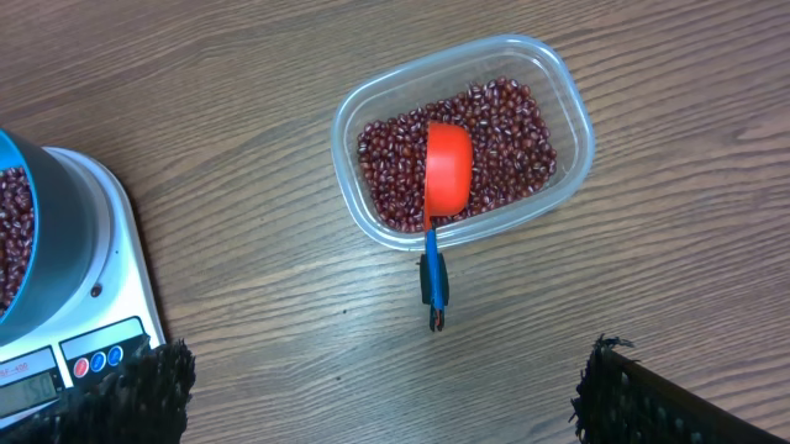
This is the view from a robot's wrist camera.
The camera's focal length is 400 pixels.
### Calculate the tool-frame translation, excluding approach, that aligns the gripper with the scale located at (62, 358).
left 25.5 cm, down 15.3 cm

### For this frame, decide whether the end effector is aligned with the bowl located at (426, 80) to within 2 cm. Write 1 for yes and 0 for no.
0

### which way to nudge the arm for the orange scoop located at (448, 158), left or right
right

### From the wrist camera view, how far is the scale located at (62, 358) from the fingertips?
33.8 cm

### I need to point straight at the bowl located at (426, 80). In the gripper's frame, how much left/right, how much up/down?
right 2.2 cm, up 4.4 cm

